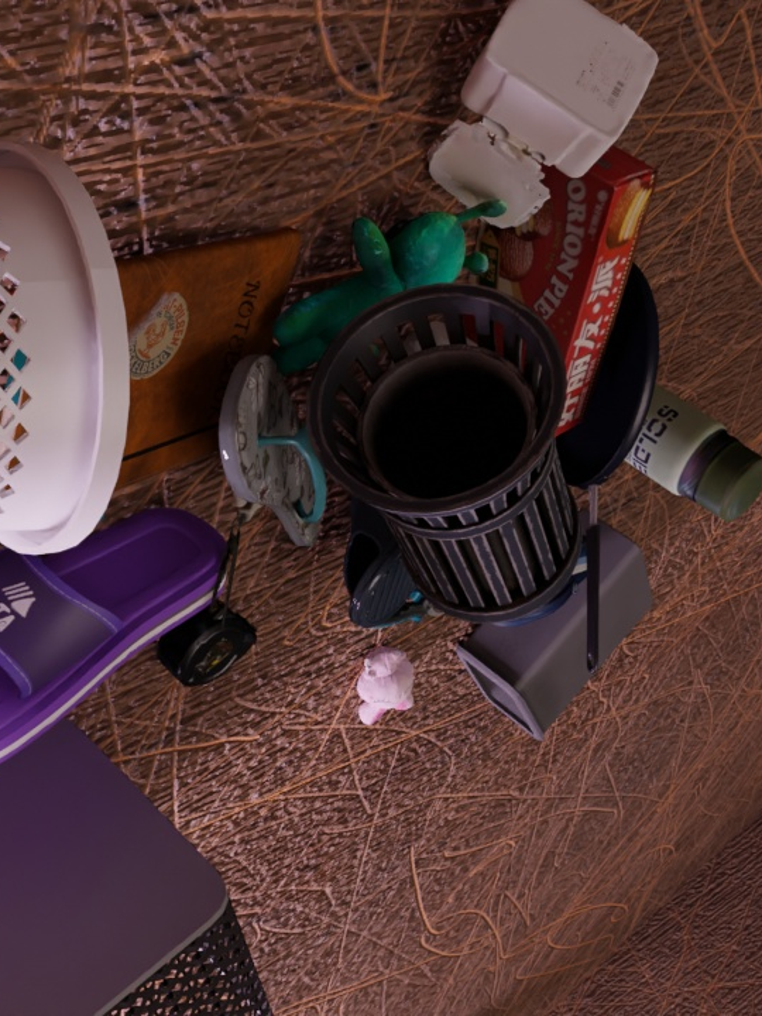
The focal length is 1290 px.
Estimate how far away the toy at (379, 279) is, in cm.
90.9
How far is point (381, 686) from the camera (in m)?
1.30
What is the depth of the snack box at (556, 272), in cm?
102.5
